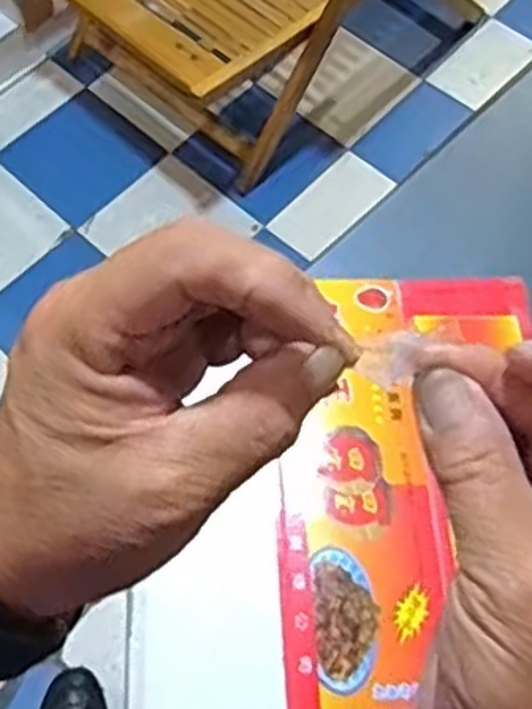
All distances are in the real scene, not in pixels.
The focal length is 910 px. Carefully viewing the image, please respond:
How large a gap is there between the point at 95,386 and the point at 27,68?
5.520 feet

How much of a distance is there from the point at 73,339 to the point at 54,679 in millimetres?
1193

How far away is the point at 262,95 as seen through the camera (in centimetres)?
178.9

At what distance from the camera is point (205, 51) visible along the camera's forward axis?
1.414 metres

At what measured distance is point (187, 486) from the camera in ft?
0.758

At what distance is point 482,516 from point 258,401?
0.212ft

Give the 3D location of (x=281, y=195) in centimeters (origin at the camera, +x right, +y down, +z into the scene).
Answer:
(2.9, -30.3, 170.1)

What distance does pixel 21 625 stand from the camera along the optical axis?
0.836 feet

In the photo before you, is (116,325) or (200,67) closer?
(116,325)

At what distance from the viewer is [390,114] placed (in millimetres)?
1800

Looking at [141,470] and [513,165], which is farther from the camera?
[513,165]

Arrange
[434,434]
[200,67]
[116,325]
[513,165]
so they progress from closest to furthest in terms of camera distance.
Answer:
[116,325] < [434,434] < [513,165] < [200,67]

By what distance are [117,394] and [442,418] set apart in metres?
0.090

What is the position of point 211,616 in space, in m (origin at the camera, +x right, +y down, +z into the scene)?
(-0.037, 0.169, 0.630)

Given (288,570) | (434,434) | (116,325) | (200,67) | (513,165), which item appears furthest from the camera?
(200,67)

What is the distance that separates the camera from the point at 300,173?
1.721 m

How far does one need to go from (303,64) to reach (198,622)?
1.104 meters

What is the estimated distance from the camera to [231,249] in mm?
215

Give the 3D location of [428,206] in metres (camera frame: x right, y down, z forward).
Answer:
(0.137, -0.126, 0.768)

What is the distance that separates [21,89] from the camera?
174.7 centimetres

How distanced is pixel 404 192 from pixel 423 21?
1262mm

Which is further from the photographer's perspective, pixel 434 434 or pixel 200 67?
pixel 200 67

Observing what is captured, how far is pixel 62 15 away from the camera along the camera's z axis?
1709mm
